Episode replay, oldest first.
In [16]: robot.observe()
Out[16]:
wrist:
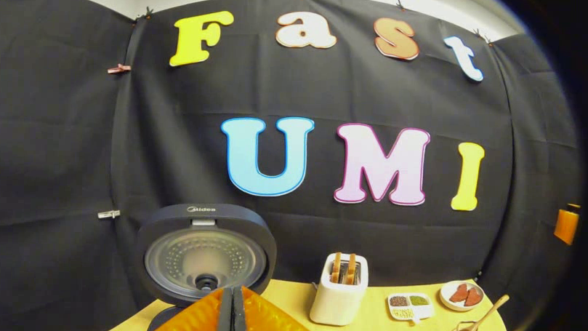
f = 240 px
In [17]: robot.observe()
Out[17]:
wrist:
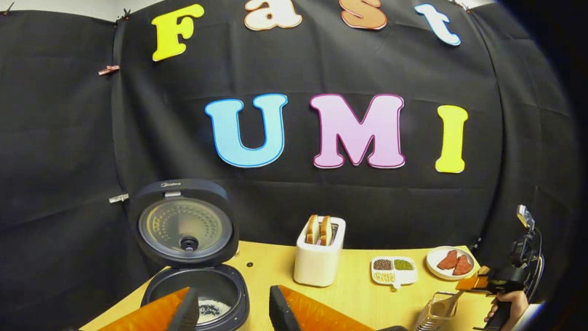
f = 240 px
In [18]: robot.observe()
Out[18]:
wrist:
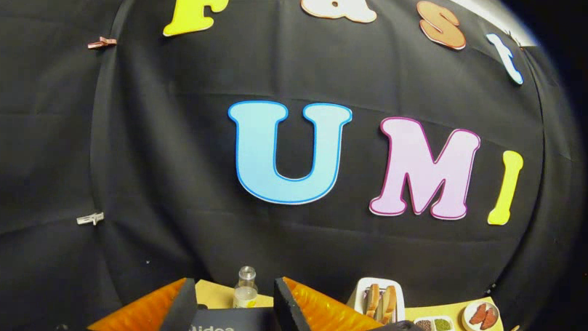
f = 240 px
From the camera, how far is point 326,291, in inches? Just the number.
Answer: 26.2
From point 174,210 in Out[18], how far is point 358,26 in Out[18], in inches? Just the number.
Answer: 34.6
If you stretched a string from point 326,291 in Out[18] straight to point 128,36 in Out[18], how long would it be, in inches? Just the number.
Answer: 49.9
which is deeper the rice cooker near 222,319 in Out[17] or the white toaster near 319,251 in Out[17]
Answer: white toaster
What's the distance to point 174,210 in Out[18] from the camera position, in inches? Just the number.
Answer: 26.0
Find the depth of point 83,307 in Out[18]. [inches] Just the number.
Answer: 16.6
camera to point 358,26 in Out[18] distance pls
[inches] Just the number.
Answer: 22.7
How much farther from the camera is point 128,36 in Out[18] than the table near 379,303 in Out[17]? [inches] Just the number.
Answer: 3.9
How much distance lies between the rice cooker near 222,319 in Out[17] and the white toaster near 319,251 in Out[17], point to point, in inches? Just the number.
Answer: 13.2
